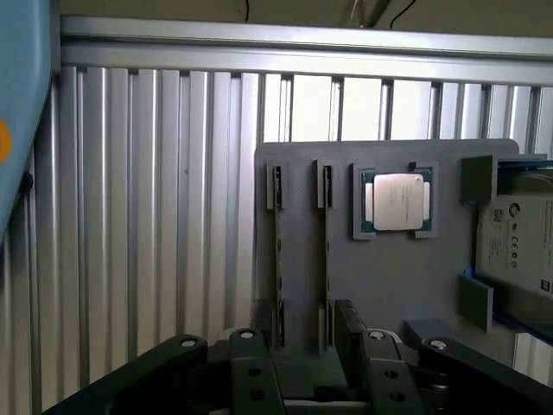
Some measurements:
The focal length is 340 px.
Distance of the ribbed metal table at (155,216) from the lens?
roughly 273 millimetres

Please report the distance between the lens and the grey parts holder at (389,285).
roughly 269 millimetres

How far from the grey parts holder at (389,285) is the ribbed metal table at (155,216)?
roughly 194 millimetres

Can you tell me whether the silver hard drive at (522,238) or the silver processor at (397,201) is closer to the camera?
the silver hard drive

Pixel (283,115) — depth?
roughly 267 millimetres

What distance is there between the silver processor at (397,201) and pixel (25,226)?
roughly 294 millimetres

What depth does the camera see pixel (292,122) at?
roughly 267 millimetres

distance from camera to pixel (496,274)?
roughly 239 millimetres

